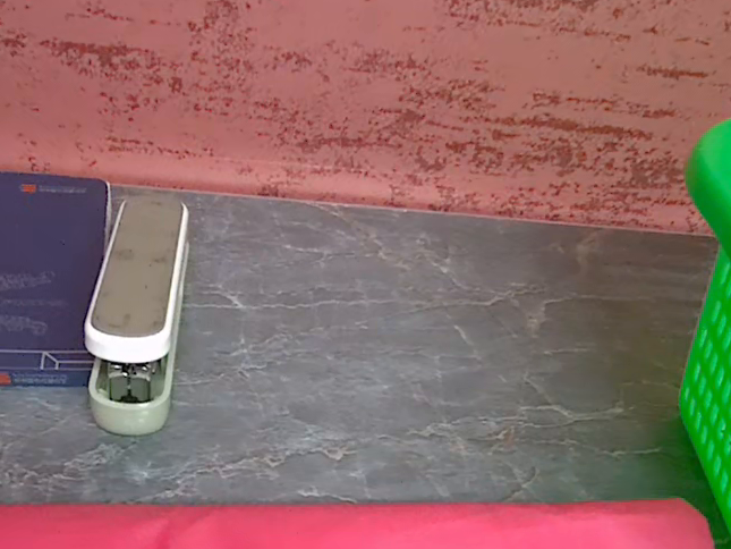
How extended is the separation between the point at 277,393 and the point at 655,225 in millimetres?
302

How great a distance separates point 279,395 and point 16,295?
11.6 centimetres

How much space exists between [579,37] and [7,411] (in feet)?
1.109

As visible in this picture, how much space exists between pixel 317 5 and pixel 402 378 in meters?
0.199

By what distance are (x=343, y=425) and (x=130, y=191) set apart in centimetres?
18.8

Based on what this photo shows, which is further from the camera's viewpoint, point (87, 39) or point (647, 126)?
point (647, 126)

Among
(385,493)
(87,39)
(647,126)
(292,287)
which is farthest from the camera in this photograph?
(647,126)

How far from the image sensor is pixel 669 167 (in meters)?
0.491

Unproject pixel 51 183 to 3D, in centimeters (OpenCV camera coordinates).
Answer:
(-15.4, -4.1, 36.6)

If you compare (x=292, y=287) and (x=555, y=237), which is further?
(x=555, y=237)

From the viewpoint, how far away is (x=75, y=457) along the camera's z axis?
250 millimetres

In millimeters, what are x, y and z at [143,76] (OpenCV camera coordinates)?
(-123, -98, 425)

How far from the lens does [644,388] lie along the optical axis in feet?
1.120

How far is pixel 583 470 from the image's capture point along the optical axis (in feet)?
0.961

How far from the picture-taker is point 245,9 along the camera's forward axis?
416mm

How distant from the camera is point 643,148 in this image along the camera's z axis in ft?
1.582

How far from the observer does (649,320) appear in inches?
15.13

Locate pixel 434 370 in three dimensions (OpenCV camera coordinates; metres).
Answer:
(0.027, 0.040, 0.327)

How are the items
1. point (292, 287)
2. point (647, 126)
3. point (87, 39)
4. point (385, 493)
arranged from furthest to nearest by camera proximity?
point (647, 126)
point (87, 39)
point (292, 287)
point (385, 493)

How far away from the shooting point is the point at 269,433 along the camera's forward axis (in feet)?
0.914

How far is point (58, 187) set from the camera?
1.195ft

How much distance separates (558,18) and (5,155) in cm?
30.9

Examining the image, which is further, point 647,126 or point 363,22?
point 647,126
